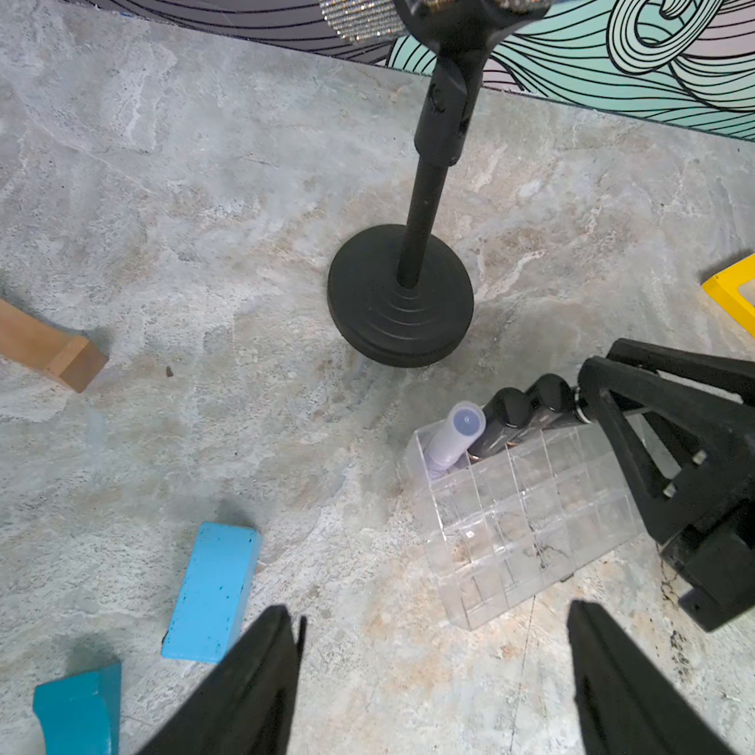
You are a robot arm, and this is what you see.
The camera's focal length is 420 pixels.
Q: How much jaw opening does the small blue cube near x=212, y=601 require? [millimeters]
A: 31
